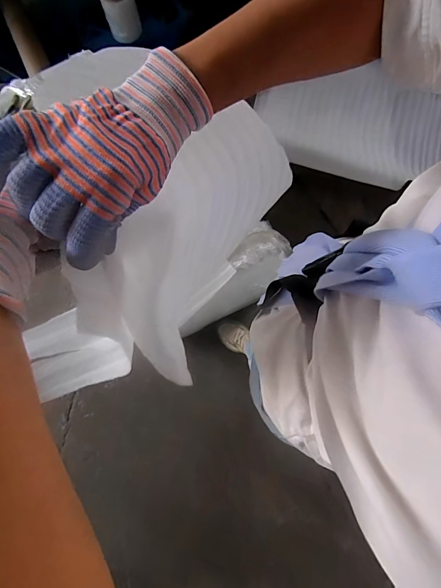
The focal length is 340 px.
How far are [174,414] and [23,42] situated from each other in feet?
5.02

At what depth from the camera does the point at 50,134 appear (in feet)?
0.59

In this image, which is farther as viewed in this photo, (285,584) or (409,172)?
(409,172)

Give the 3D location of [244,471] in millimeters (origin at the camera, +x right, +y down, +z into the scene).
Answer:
(87, 636, 1323)

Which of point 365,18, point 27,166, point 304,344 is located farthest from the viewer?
point 304,344

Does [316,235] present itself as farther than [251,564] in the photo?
No

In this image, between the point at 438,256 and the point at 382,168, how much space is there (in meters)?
1.30

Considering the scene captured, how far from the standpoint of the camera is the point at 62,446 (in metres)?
1.25

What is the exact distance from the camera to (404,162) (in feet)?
4.05

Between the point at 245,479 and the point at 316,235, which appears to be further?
the point at 245,479

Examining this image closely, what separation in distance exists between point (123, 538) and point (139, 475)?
178 mm

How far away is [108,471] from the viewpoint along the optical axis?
1282 millimetres

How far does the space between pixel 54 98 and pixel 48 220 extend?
99.7 cm

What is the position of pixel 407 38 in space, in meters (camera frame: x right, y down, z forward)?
(0.131, -0.179, 0.222)

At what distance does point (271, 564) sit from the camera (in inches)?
46.46

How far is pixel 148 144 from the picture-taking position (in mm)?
193

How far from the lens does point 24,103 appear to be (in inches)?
35.07

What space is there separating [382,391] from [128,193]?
17.7 cm

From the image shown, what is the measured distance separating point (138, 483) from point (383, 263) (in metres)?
1.34

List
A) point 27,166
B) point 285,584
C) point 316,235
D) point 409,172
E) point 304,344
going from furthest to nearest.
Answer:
point 409,172 > point 285,584 > point 316,235 > point 304,344 > point 27,166

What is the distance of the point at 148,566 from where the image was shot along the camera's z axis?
1.17m

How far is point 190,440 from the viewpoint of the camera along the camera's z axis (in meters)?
1.38

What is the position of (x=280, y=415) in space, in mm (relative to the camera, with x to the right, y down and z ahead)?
(71, 139, 419)
